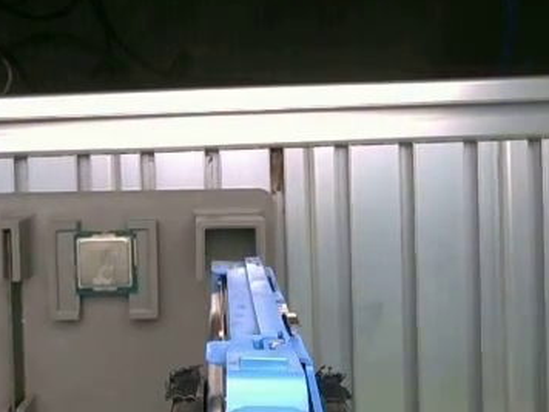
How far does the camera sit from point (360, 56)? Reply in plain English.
120.8 cm.

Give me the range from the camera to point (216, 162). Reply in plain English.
Approximately 37.6 cm.

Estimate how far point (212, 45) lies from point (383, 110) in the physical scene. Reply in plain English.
Around 85.5 cm, point to point.

